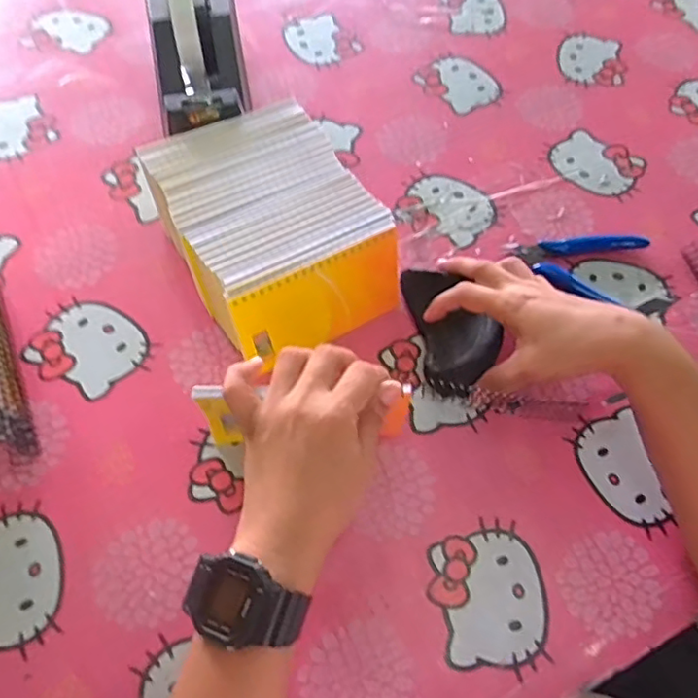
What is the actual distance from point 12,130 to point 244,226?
0.969 ft

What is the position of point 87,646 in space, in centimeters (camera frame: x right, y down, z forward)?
(-15.8, 17.9, 36.7)

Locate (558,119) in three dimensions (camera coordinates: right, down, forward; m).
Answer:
(0.207, -0.227, 0.595)

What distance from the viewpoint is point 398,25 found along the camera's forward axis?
2.150ft

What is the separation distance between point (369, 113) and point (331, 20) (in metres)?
0.146

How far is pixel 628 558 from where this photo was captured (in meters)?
0.407

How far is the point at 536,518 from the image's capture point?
41.5 centimetres

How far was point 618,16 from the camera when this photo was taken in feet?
2.209

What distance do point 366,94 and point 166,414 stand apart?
1.227ft

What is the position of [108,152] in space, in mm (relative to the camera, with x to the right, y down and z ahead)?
(-220, -180, 546)

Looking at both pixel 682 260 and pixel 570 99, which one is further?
pixel 570 99

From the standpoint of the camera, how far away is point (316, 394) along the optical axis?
33.7cm

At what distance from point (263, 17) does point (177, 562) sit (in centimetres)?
56.1

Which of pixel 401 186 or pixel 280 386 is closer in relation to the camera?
pixel 280 386

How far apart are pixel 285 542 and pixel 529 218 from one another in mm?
365

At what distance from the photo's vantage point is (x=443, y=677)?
1.213 feet

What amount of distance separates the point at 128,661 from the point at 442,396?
0.266m

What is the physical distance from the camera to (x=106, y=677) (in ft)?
1.182

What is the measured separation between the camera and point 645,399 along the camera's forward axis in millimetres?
376

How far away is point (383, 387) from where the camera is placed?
1.164 ft

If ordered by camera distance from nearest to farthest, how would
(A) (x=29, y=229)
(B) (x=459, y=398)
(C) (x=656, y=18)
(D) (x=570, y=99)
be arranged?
(B) (x=459, y=398)
(A) (x=29, y=229)
(D) (x=570, y=99)
(C) (x=656, y=18)

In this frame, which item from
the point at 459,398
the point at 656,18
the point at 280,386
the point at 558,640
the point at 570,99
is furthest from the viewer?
the point at 656,18

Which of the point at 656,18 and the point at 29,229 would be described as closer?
the point at 29,229
